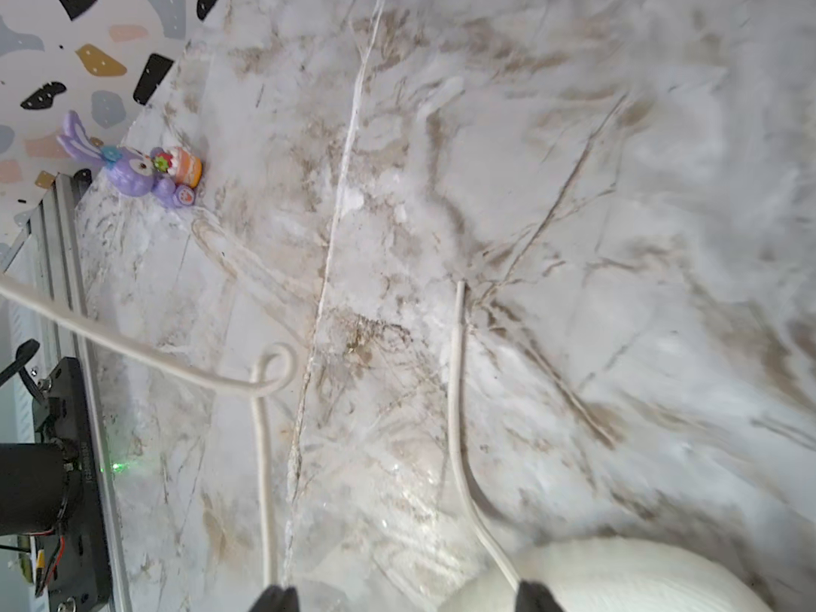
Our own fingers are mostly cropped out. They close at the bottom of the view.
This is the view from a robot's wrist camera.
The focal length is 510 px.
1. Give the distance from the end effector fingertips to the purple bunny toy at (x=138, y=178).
14.1 inches
